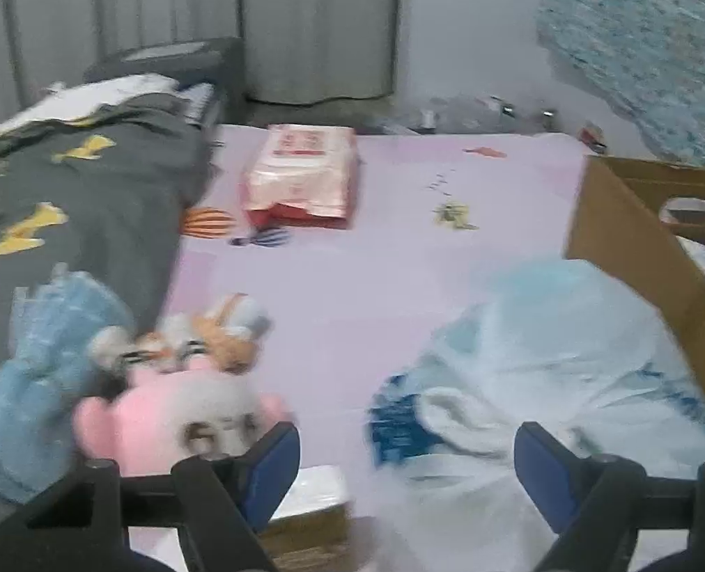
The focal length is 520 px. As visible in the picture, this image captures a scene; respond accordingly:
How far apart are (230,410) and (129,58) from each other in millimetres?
2051

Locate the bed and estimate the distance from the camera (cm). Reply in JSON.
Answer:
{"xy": [403, 268], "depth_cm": 48.1}

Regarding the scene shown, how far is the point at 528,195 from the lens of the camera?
23.92 inches

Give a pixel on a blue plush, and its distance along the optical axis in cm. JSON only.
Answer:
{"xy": [33, 387], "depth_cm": 24.5}

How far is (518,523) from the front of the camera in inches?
8.18

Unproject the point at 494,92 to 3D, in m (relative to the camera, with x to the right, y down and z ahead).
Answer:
(0.607, -0.855, 2.122)

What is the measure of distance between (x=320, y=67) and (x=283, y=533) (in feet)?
7.75

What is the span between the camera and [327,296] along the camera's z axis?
1.468 ft

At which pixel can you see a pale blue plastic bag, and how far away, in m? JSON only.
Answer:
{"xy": [556, 352], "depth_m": 0.245}

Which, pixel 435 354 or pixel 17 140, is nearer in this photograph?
pixel 435 354

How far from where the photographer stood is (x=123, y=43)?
2.15 m

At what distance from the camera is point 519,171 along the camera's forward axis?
0.66 meters

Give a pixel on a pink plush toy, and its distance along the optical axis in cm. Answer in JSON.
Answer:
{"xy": [173, 422], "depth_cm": 23.9}

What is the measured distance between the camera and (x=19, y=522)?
68 mm

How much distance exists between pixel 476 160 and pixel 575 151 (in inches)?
7.39

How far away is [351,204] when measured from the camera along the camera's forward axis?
1.876 feet

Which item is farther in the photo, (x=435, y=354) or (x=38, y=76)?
(x=38, y=76)

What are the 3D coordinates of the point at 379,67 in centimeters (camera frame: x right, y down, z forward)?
(10.8, -102.2, 229.5)

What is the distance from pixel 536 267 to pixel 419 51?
6.736 ft

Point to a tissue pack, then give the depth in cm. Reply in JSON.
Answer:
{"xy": [301, 178], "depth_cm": 52.9}

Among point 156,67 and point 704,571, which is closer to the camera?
point 704,571

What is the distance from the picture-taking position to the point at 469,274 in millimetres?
474
